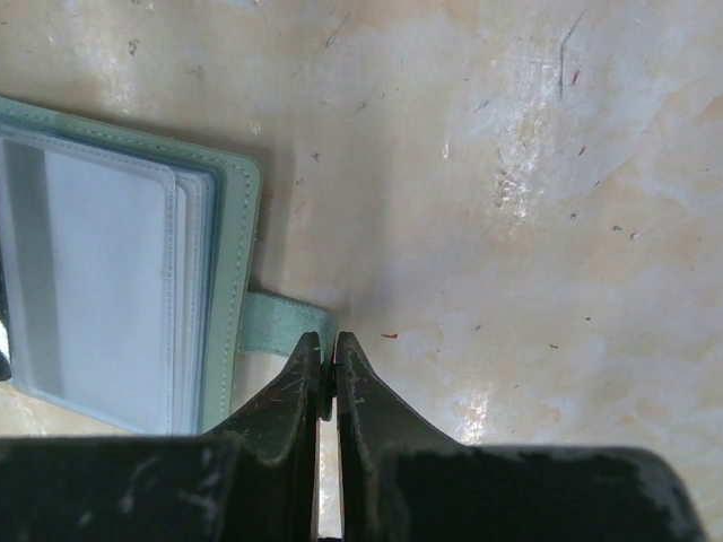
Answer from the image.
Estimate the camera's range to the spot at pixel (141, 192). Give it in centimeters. 12.9 centimeters
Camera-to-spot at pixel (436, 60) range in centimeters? 12.2 centimeters
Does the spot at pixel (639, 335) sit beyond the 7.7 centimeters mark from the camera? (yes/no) yes
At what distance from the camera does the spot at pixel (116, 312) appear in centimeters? 14.5 centimeters
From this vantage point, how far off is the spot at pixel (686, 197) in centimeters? 13.3 centimeters
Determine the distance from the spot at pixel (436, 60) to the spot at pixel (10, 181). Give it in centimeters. 12.0 centimeters
